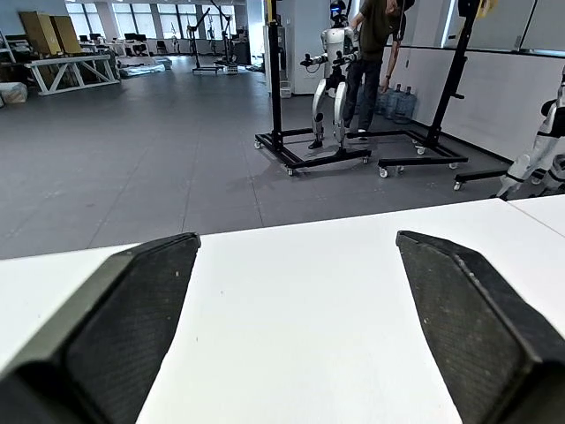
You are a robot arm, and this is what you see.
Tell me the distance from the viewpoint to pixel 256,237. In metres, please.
0.428 metres

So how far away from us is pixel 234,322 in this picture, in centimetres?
30.0 centimetres

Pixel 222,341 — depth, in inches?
11.1 inches

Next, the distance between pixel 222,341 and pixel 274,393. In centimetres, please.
7.5 centimetres

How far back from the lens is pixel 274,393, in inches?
9.5 inches

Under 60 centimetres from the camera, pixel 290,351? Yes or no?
yes

